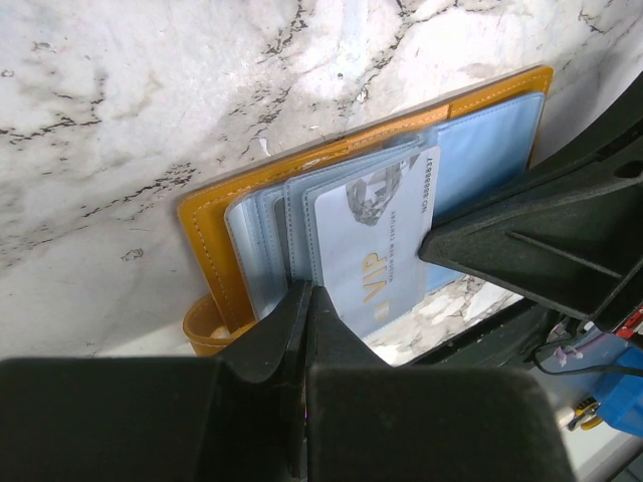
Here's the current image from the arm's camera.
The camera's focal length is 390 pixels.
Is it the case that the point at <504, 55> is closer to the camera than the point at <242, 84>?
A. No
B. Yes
A.

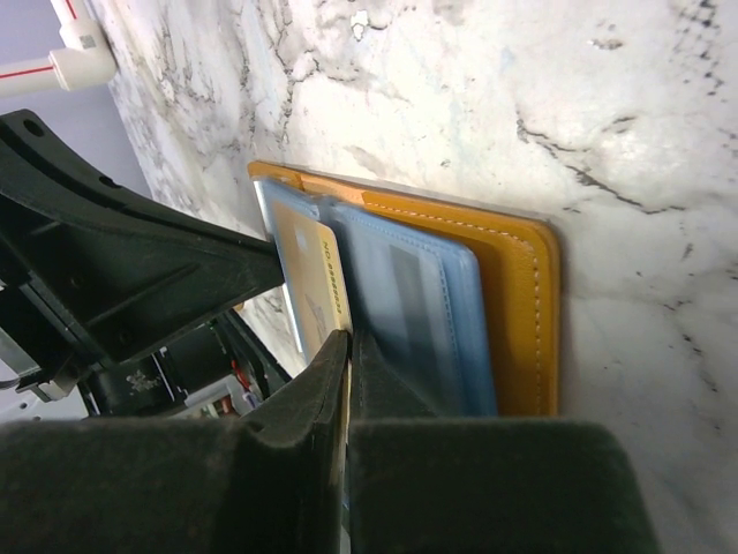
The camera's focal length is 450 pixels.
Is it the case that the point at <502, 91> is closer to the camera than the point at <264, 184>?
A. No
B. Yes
B.

